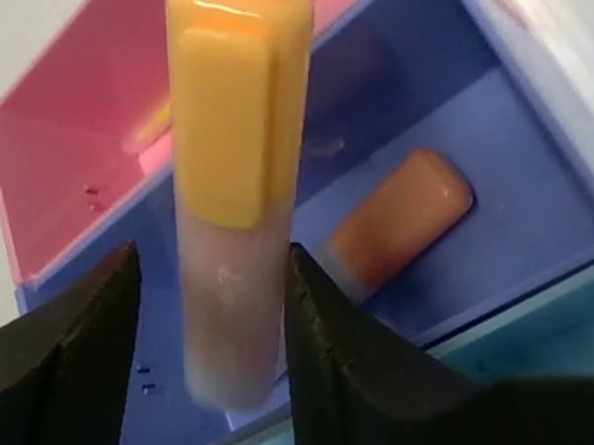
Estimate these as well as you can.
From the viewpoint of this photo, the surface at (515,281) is 0.20 meters away.
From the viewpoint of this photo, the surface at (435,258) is 0.21 meters away.
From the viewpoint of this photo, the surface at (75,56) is 0.24 meters away.
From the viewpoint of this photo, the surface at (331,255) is 0.22 meters away.
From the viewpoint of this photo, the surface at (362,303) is 0.22 meters away.
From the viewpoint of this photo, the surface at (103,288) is 0.11 meters away.
